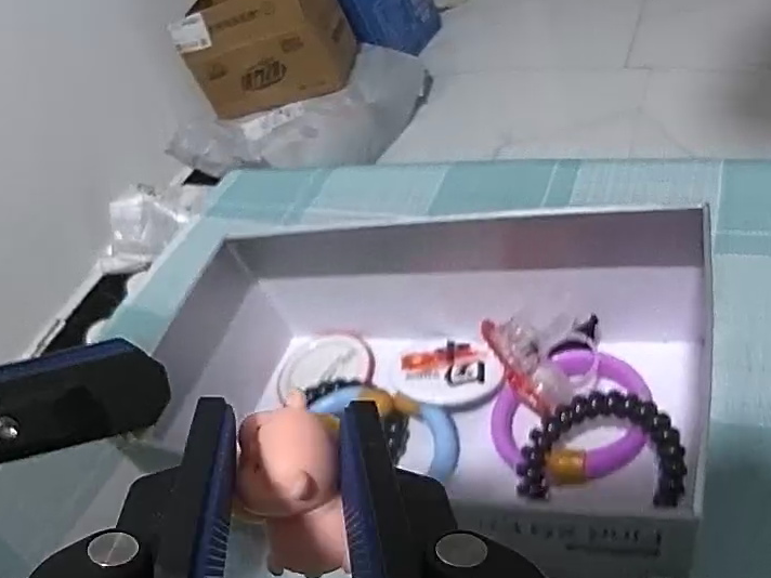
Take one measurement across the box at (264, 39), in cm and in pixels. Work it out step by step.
Physical span ≈ 28.4 cm
Endpoints: (192, 73), (338, 6)
Span in pixels = √((338 − 192)² + (73 − 6)²) = 161 px
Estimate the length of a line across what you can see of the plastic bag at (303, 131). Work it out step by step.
Physical span ≈ 44.4 cm
Endpoints: (207, 173), (428, 78)
Span in pixels = √((428 − 207)² + (173 − 78)²) = 241 px
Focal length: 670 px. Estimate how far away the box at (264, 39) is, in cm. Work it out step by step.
Depth = focal length × physical span / span in pixels = 670 × 28.4 / 161 = 118.2 cm
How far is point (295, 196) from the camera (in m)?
0.383
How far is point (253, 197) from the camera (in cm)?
40.1
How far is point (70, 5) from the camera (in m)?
1.059
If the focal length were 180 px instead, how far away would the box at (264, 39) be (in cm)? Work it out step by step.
Depth = focal length × physical span / span in pixels = 180 × 28.4 / 161 = 31.8 cm
